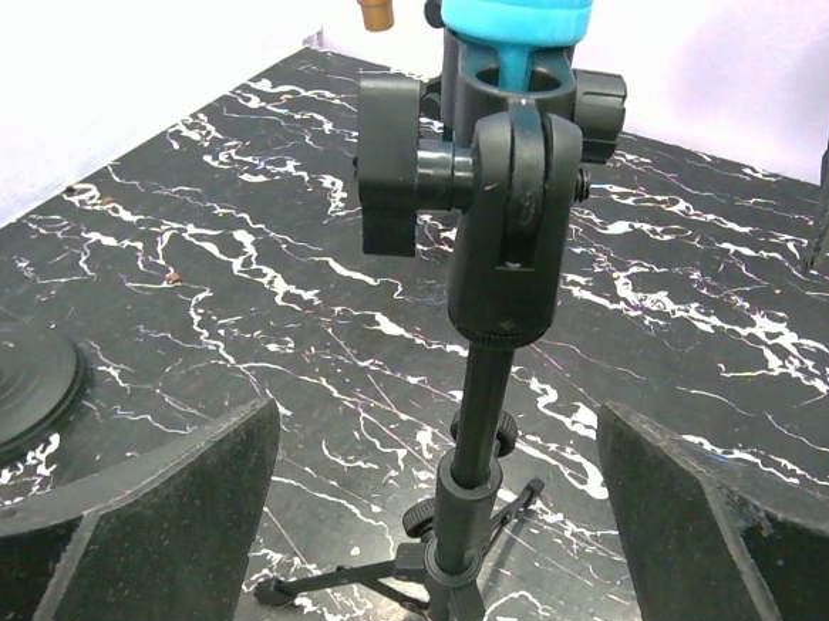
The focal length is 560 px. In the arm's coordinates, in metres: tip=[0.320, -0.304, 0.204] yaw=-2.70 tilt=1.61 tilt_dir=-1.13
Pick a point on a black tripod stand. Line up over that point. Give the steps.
Black tripod stand: at (509, 171)
Where the gripper would land: (428, 545)
Gap right in the image ≈ 0.007 m
Gap up in the image ≈ -0.013 m, after correcting for the viewing angle (in raw pixels, the point is above the landing spot)
Image right, in the arm's axes = (cos(yaw), sin(yaw)) = (cos(-2.70), sin(-2.70)) = (-0.904, -0.427)
Image up, in the arm's axes = (-sin(yaw), cos(yaw)) = (0.427, -0.904)
Move = gap right × image right + gap up × image up = 0.007 × (-0.904, -0.427) + (-0.013) × (0.427, -0.904) = (-0.012, 0.009) m
New position = tip + move = (0.320, -0.304) + (-0.012, 0.009) = (0.308, -0.295) m
Distance to move = √((-0.012)² + 0.009²) = 0.015 m
Lined up before the move (within 0.02 m)? 0.015 < 0.02, so yes
